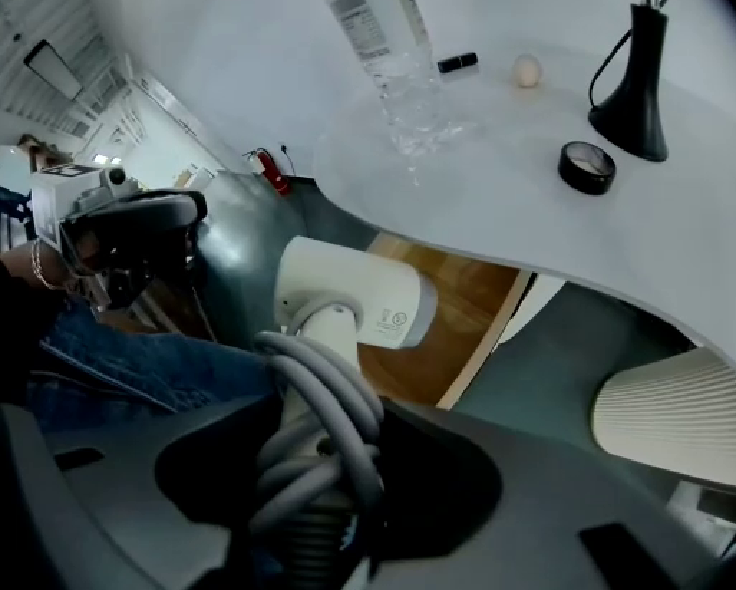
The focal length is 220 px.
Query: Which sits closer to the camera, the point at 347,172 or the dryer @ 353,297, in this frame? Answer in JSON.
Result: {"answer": "dryer @ 353,297"}
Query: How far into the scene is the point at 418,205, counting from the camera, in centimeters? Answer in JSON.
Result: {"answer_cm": 19.0}
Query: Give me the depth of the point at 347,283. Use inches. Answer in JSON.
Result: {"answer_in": 5.3}
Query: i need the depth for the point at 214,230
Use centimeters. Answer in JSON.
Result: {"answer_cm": 233.5}
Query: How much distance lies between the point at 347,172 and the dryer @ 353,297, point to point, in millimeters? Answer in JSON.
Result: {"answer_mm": 195}
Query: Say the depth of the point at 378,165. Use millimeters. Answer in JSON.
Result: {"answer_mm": 236}
